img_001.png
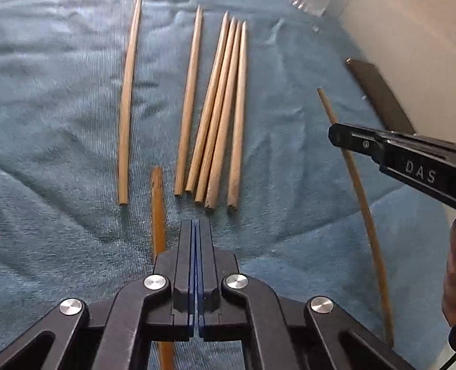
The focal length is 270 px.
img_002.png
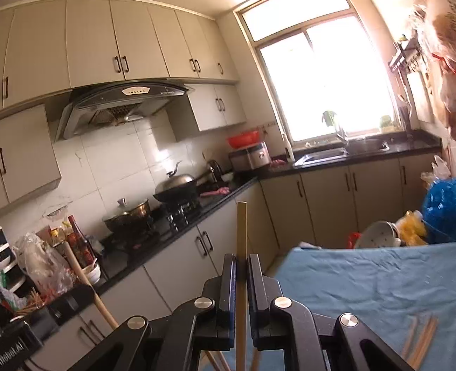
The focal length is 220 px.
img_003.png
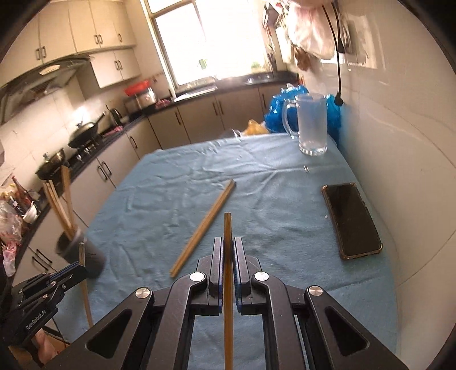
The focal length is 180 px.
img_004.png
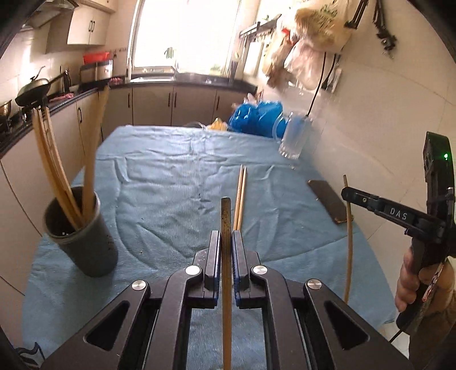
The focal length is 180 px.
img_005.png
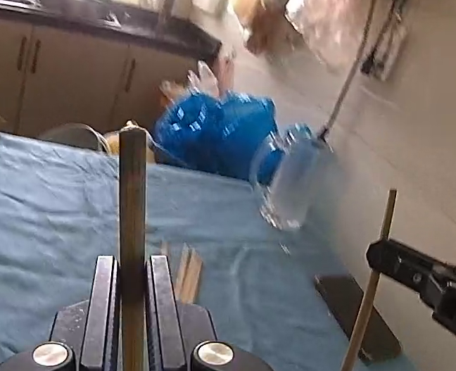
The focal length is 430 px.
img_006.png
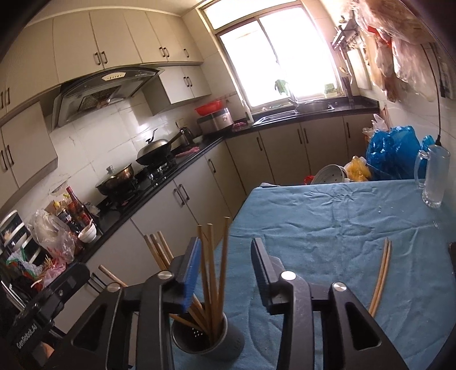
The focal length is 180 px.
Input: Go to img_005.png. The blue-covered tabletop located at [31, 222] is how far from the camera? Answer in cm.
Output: around 49.6 centimetres
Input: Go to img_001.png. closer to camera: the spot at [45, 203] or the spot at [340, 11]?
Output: the spot at [45, 203]
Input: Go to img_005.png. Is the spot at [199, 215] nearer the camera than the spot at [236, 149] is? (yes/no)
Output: yes
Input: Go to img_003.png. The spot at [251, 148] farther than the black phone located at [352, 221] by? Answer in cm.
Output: around 26.6 centimetres
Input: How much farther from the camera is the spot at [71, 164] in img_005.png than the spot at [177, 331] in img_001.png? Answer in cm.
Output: 58.7 centimetres
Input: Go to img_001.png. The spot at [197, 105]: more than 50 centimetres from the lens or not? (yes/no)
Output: no
